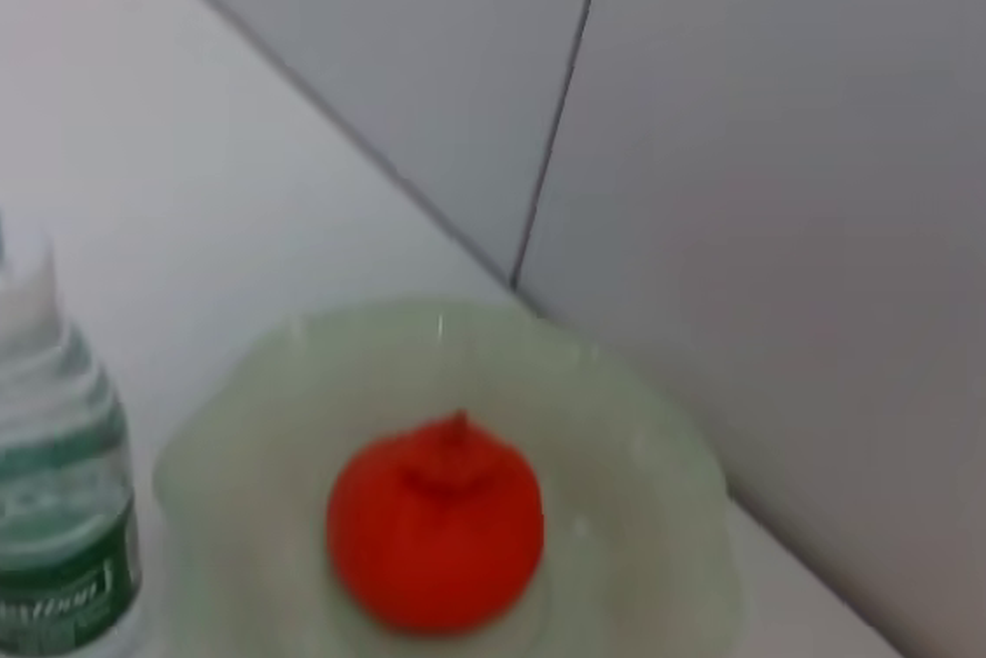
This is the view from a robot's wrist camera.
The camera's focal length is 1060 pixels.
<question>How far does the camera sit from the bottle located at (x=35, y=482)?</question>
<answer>30.0 centimeters.</answer>
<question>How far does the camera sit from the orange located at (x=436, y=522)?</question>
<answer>39.3 centimeters.</answer>
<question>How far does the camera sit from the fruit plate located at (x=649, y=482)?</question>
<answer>44.8 centimeters.</answer>
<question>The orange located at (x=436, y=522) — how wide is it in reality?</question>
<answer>8.6 centimeters.</answer>
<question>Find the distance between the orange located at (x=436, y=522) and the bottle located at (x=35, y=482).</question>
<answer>14.2 centimeters.</answer>
